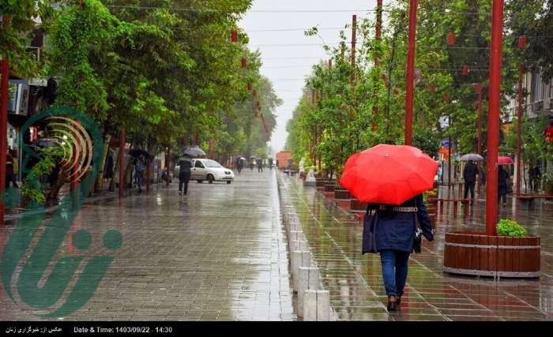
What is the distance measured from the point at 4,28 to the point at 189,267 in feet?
16.0

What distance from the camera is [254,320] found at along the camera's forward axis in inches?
349

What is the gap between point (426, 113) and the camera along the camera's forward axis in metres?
35.8

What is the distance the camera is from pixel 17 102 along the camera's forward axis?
40281 millimetres

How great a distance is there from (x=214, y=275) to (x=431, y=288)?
287cm

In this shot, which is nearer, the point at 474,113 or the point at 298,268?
the point at 298,268

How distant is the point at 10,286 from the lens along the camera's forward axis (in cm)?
1098

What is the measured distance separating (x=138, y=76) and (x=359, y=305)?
23.0 m

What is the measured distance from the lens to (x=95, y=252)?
15.1m

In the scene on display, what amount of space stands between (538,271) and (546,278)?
0.31 m

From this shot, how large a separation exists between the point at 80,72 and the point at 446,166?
4546cm

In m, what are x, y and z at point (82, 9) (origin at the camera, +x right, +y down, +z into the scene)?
(-5.36, -4.39, 25.94)

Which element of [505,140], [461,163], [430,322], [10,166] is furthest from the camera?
[461,163]

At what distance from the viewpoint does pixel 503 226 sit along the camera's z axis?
42.3ft

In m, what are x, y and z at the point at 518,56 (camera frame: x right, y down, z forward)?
(11.32, -5.25, 43.88)

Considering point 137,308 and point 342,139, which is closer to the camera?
point 137,308

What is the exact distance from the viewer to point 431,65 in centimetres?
4488

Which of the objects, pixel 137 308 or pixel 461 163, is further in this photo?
pixel 461 163

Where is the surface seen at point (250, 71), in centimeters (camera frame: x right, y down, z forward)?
(-162, -611, 5903)

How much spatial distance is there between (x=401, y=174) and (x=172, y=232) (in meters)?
10.2

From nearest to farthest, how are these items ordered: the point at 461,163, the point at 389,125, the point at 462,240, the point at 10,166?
the point at 462,240
the point at 389,125
the point at 10,166
the point at 461,163

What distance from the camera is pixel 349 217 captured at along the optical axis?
82.3 feet

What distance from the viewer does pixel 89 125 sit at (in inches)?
1180
